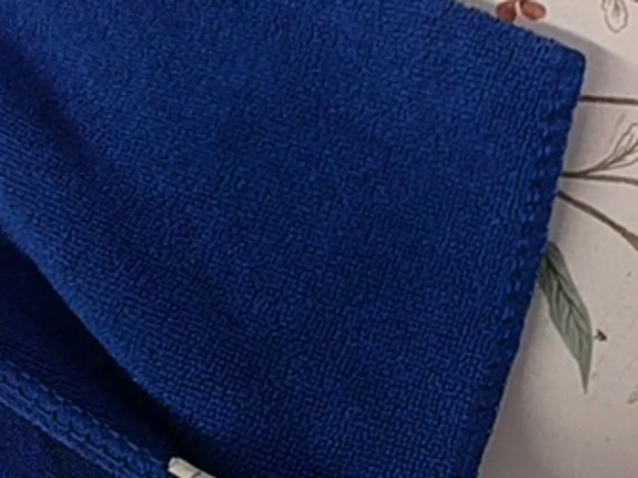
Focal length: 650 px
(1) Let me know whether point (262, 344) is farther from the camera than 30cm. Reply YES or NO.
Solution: NO
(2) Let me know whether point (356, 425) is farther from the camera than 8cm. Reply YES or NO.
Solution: YES
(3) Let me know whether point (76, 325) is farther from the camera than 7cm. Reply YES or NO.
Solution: YES
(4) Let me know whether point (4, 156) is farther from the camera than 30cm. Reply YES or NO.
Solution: NO
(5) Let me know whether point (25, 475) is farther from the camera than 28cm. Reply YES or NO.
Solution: NO
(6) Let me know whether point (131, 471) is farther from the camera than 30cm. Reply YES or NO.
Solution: NO
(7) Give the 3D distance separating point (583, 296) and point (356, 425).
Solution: 5.2cm
